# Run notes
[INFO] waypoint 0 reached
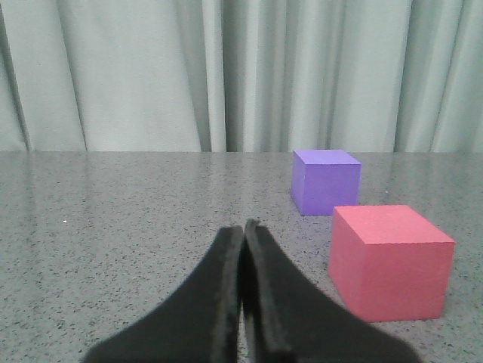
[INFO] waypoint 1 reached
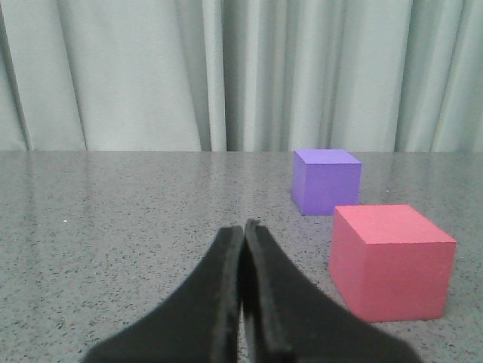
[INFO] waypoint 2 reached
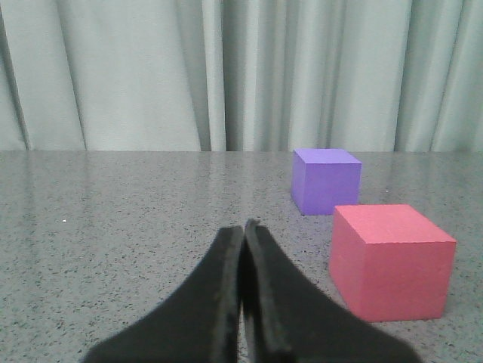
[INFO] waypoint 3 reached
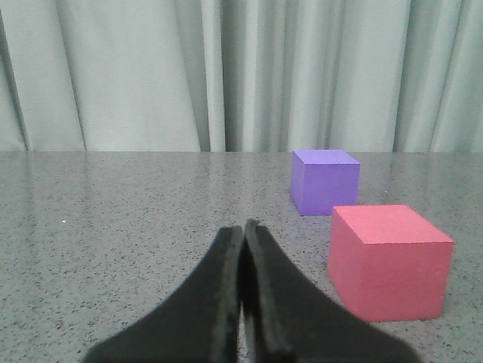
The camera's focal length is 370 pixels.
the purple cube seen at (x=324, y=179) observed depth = 40 centimetres
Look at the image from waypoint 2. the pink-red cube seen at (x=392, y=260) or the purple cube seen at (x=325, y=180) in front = The pink-red cube
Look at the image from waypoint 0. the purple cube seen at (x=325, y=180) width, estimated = 8 centimetres
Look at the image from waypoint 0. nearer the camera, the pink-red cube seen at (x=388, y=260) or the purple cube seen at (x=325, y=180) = The pink-red cube
